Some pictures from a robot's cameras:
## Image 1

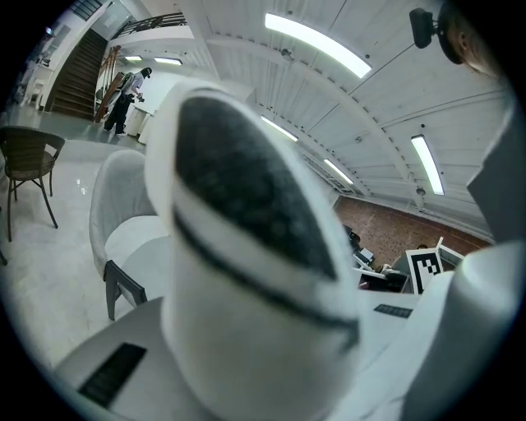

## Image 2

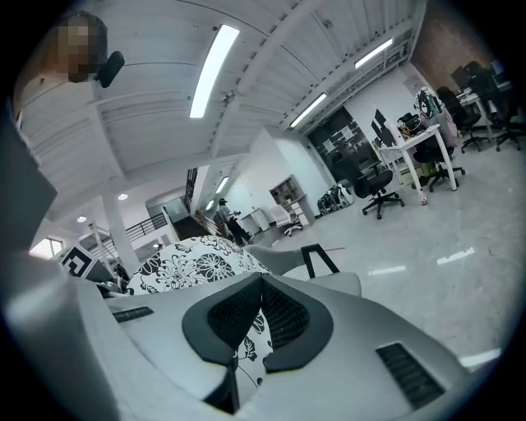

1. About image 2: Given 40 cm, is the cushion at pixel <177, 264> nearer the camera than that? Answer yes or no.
yes
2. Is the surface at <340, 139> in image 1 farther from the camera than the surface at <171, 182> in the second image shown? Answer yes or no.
no
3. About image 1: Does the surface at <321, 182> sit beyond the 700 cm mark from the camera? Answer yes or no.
no
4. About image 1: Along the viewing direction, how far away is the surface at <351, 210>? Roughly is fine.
430 cm
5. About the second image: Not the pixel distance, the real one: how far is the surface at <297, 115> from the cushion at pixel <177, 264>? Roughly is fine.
401 cm
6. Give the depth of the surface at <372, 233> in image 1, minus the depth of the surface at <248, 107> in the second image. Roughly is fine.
89 cm
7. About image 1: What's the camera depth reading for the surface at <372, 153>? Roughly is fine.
213 cm
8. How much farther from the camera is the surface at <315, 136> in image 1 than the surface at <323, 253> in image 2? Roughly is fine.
247 cm
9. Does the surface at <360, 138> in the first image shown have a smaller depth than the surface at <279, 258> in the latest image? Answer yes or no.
no
